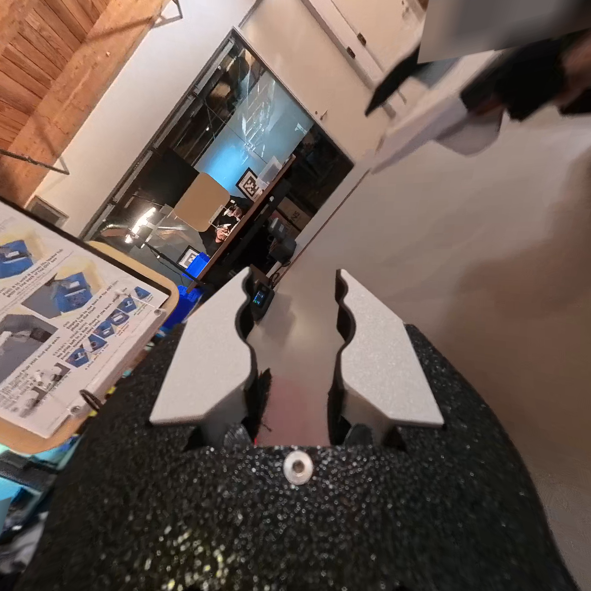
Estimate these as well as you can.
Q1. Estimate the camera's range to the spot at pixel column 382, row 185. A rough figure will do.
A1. 0.4 m

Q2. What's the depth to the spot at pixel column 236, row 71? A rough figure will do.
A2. 3.4 m

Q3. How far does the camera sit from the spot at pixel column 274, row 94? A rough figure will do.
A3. 3.6 m

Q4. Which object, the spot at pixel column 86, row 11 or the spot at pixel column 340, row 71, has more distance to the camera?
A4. the spot at pixel column 340, row 71

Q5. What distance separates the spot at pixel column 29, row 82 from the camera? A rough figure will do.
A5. 2.7 m

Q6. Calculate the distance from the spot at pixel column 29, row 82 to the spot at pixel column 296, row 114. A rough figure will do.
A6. 3.1 m

